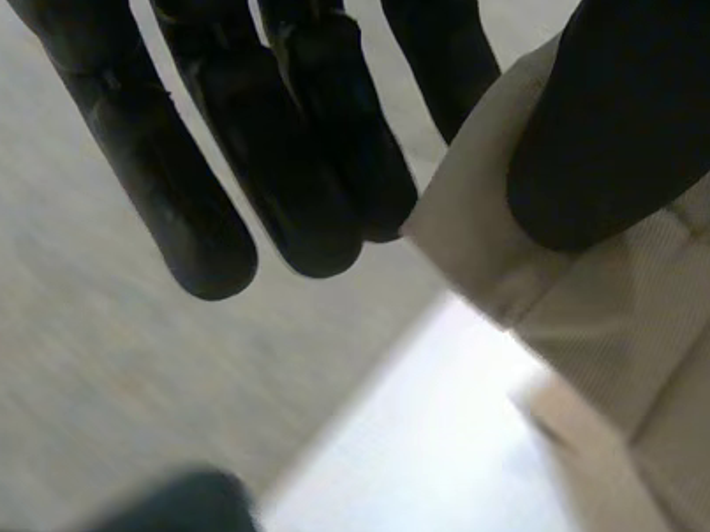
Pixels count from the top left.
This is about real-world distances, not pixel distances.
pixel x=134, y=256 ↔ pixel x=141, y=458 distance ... 0.174m
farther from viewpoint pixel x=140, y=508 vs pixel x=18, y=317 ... Pixel x=18, y=317
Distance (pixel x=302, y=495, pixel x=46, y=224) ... 0.303m
